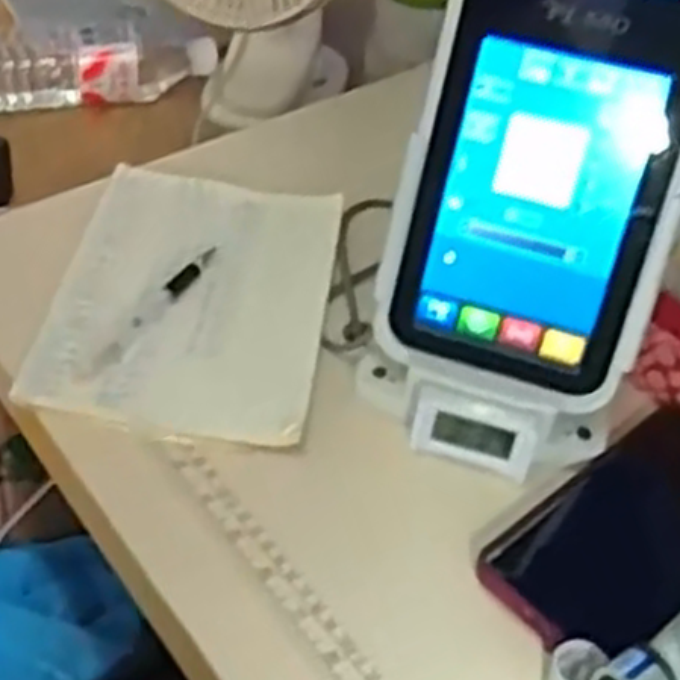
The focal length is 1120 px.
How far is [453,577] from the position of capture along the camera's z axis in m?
0.59

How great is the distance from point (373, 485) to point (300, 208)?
21.8 cm

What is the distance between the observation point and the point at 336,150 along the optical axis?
86.6 centimetres

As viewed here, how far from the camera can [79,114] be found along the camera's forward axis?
93.8 cm

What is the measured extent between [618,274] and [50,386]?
30.5 centimetres

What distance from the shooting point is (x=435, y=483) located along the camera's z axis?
0.60 meters

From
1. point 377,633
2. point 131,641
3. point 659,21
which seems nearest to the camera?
point 659,21

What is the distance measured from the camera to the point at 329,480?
23.26 inches

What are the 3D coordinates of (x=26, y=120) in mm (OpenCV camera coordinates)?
(-267, -187, 926)

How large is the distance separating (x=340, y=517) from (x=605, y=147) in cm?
22.7

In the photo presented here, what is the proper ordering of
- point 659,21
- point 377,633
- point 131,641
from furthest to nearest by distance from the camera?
point 131,641 > point 377,633 > point 659,21

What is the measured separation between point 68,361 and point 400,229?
19.8 centimetres

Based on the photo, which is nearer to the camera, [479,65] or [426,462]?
[479,65]

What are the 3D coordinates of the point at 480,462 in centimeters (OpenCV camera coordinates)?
(7.1, 6.2, 59.7)

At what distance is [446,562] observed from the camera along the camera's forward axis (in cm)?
59.3

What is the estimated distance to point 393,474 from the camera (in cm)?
59.5

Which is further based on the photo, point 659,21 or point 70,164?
point 70,164

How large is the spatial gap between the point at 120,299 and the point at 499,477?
0.23m

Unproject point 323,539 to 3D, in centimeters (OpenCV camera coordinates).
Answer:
(-0.9, 10.2, 59.1)

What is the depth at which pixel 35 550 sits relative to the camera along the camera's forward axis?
93.5 cm

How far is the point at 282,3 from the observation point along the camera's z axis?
84.3 centimetres

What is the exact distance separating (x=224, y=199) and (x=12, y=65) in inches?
11.06

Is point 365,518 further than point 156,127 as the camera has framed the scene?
No
